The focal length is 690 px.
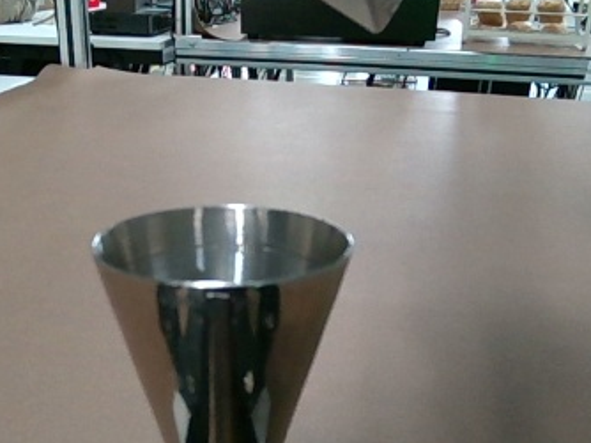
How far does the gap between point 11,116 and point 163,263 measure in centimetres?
77.6

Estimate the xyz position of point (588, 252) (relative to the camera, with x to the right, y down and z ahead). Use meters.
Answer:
(0.210, 0.023, 0.498)

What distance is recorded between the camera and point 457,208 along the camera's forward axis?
57.9 cm

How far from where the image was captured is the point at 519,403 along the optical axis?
0.320 m

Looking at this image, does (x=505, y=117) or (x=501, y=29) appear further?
(x=501, y=29)

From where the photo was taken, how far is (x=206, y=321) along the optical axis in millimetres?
111

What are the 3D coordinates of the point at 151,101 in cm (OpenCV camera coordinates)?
(-19.7, -16.2, 93.6)

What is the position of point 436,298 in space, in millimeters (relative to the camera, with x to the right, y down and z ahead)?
(85, 47, 419)

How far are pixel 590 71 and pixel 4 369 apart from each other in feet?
5.342

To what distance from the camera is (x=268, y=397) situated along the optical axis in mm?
121

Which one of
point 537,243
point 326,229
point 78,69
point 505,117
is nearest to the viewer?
point 326,229

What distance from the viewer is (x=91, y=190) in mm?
583

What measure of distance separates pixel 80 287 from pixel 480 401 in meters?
0.239

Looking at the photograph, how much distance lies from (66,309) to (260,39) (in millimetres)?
1438

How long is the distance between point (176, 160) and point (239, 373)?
582mm

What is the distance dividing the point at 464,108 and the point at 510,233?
19.01 inches

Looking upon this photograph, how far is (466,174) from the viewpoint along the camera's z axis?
67.1 centimetres

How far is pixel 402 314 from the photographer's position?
1.304ft

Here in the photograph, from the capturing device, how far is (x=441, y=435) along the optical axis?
294 millimetres

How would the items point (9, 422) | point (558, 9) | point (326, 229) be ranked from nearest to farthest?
point (326, 229), point (9, 422), point (558, 9)

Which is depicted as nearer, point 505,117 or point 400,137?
point 400,137

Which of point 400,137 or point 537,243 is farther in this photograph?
point 400,137

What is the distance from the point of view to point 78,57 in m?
1.144
